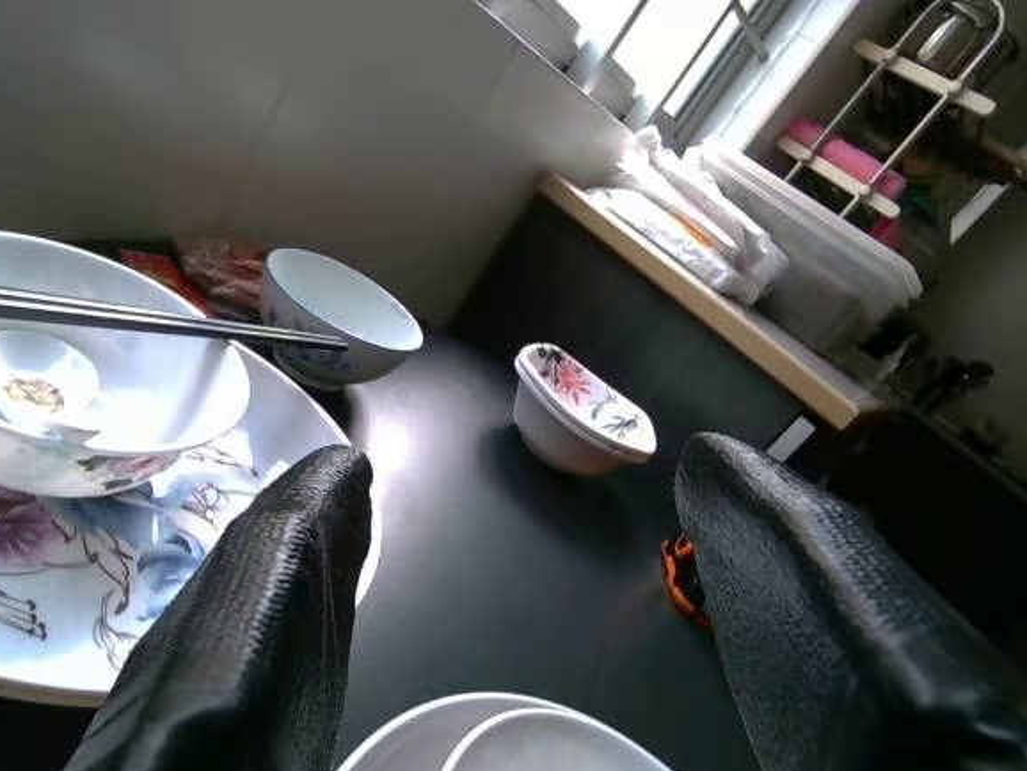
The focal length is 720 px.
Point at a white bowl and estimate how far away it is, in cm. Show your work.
Position in the image: (578, 425)
Opposite edges: (519, 379), (629, 463)
Size in pixels = sqrt((629 - 519)^2 + (463 - 379)^2) = 138 px
Actual size ≈ 10.3 cm
Distance from the camera = focal length * actual size / size in pixels = 720 * 10.3 / 138 = 53.7 cm
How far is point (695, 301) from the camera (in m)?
0.71
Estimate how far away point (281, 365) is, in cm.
44.2
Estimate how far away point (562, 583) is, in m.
0.43
